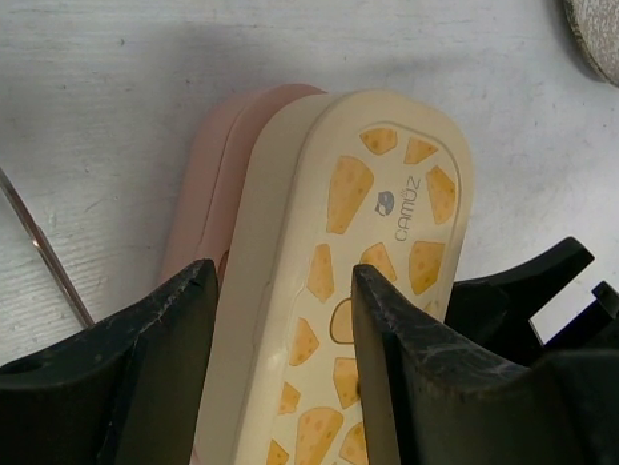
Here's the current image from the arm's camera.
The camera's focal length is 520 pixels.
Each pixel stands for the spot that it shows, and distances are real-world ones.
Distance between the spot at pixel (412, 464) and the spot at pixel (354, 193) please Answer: Straight line: 13.9 cm.
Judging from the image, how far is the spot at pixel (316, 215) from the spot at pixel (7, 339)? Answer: The distance is about 15.1 cm.
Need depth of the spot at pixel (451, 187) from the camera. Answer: 23.8 cm, roughly.
